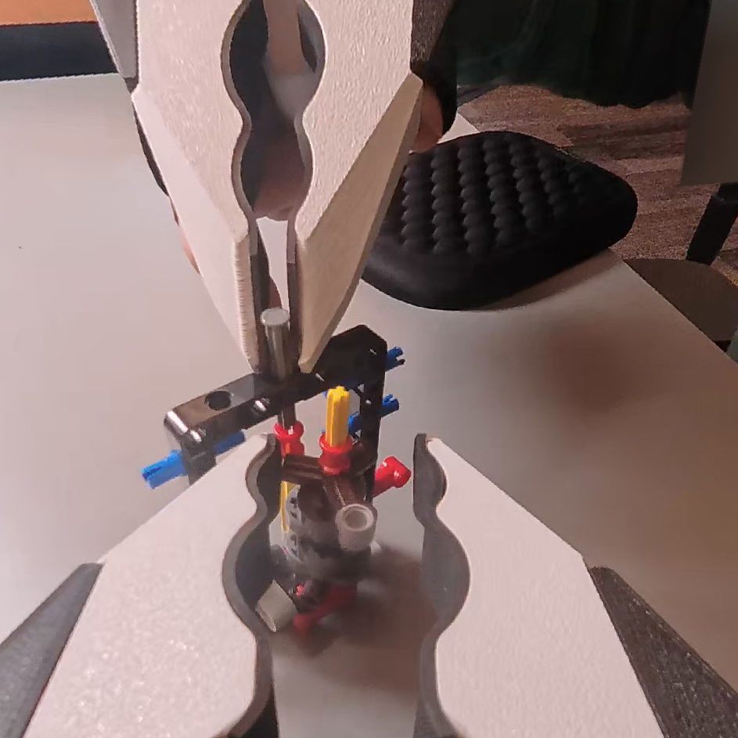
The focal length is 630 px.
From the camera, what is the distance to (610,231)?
378 millimetres

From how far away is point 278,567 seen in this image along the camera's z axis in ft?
0.56

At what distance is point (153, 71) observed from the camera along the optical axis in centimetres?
14.9

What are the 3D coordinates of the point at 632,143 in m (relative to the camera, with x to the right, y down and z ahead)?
(0.912, -0.731, 2.459)

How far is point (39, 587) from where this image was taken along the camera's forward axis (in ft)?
0.62

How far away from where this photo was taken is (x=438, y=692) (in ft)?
0.22

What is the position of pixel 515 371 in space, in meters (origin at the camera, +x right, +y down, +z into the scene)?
(0.064, 0.006, 0.291)

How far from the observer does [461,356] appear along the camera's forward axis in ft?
0.98

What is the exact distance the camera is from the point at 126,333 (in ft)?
0.97

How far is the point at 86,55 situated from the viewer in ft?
1.86

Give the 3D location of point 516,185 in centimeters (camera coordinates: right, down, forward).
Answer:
(8.2, -9.5, 39.1)

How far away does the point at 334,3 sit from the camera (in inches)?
6.10
